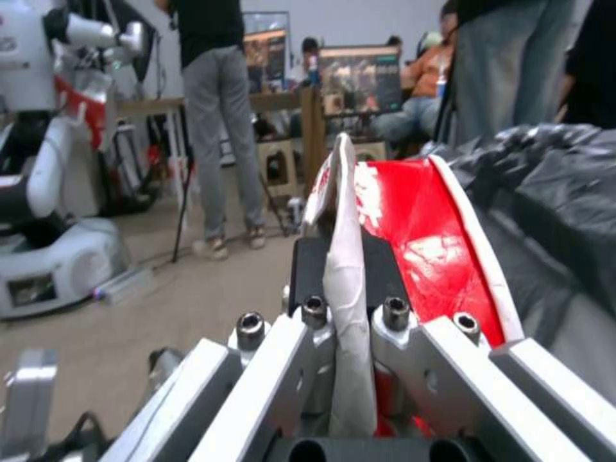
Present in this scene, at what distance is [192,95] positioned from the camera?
1.569 m

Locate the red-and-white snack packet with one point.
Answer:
[410, 238]

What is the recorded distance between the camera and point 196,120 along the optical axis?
1601 mm
